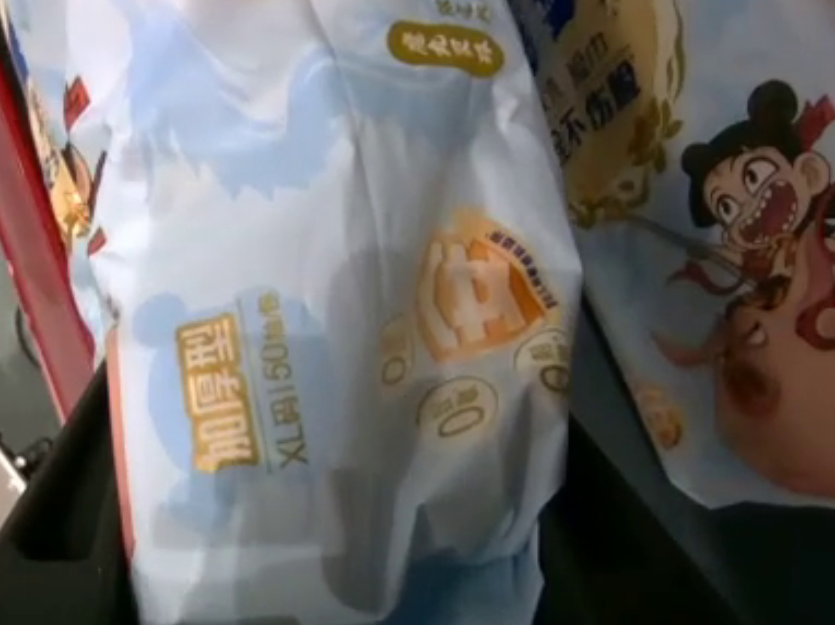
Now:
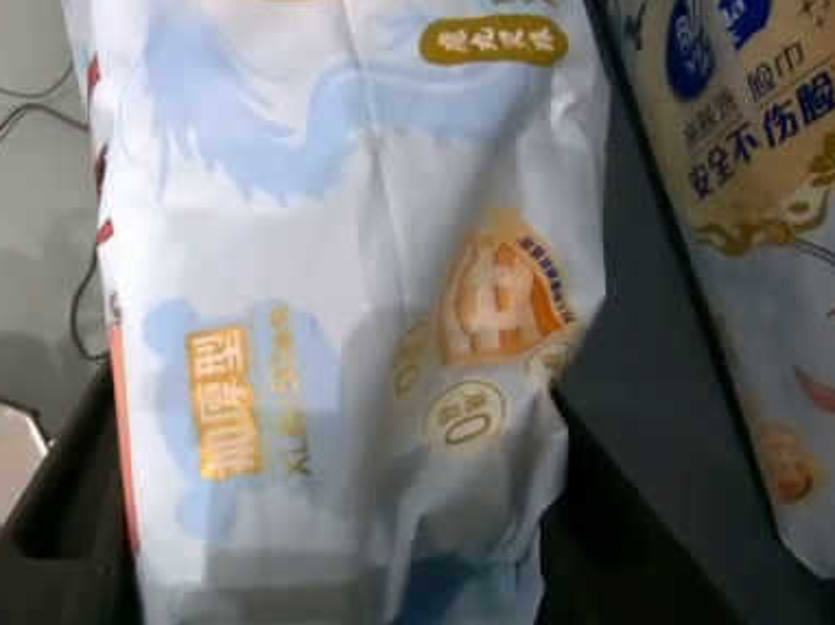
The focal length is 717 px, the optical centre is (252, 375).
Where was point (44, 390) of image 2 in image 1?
[3, 409]
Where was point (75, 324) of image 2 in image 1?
[22, 336]
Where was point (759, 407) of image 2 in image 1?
[630, 366]
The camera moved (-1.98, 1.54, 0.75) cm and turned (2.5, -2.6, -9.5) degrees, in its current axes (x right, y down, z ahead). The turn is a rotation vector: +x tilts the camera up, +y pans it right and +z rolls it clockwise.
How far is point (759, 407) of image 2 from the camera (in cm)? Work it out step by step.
Match in image 1: (630, 366)
Lens distortion: small
Without the rotation = (630, 366) rotated by (-2.5, 2.6, 9.5) degrees = (667, 464)
Shift in x = 667 - 759 = -92 px
Pixels from centre = 667 - 252 = 415 px
Depth = (focal length × move right - pixels from centre × move ahead) / shift = (717 × (-1.98) - 415 × 0.75) / (-92) = (-1419.66 - 311.25) / (-92) = -1730.91 / (-92) = 18.8 cm
